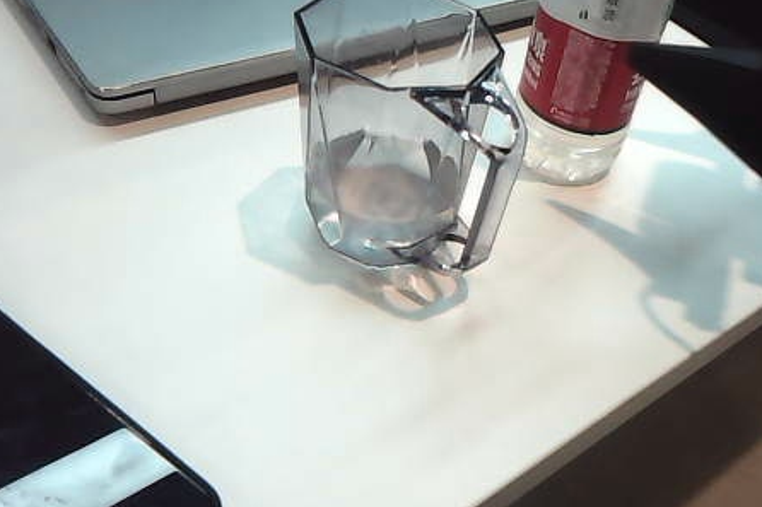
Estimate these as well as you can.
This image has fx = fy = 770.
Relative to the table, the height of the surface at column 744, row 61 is 108 mm.
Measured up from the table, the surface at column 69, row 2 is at 20 mm.
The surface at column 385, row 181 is 56 mm above the table.
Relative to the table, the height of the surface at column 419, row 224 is 33 mm.
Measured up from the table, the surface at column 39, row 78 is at 0 mm.
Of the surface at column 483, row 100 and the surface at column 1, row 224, the surface at column 483, row 100 is higher.
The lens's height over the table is 261 mm.
